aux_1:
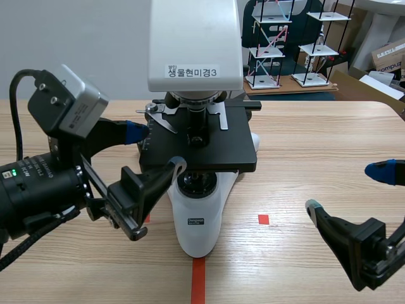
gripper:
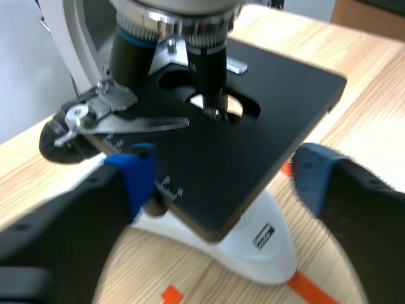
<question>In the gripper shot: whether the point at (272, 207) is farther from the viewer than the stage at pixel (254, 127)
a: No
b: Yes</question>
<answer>b</answer>
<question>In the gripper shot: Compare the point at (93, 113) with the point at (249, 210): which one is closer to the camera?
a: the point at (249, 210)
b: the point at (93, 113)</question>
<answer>b</answer>
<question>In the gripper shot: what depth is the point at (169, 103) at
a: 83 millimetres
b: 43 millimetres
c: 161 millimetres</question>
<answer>c</answer>
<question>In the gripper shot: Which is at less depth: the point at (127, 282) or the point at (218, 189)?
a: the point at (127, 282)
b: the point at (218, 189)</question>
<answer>b</answer>
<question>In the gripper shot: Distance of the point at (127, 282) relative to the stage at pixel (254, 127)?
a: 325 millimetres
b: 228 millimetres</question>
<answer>b</answer>
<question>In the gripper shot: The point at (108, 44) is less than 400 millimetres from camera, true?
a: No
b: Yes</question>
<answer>b</answer>
